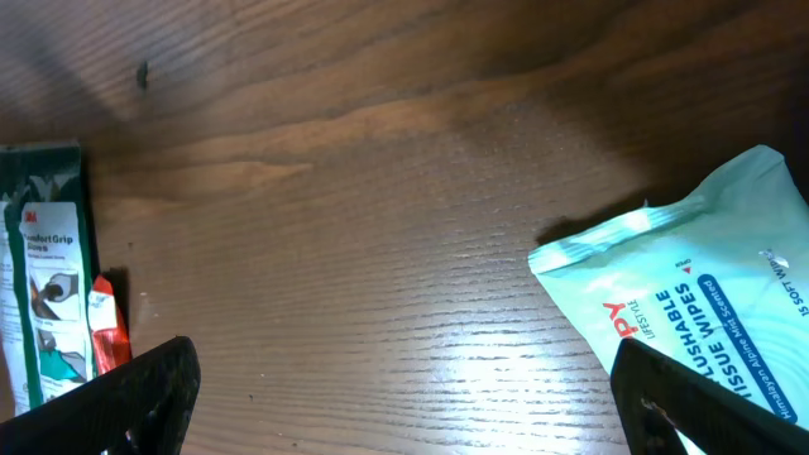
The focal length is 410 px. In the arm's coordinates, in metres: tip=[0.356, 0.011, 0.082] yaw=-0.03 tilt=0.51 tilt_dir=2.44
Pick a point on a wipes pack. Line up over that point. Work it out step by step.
Wipes pack: pixel (680, 277)
Spot straight below the gripper: (488, 282)
Offset right in the picture ≈ 0.067 m
Offset up in the picture ≈ 0.014 m
Picture right, in the arm's axes = (cos(yaw), sin(yaw)) = (cos(-0.03), sin(-0.03)) = (1.000, -0.030)
Picture up, in the arm's axes = (-sin(yaw), cos(yaw)) = (0.030, 1.000)
Move = offset right × picture right + offset up × picture up = 0.067 × (1.000, -0.030) + 0.014 × (0.030, 1.000) = (0.067, 0.012) m
Goal = tip + move = (0.356, 0.011) + (0.067, 0.012) = (0.423, 0.023) m
Distance to move = √(0.067² + 0.012²) = 0.068 m
Already lined up (within 0.02 m)? 0.068 ≥ 0.02, so no
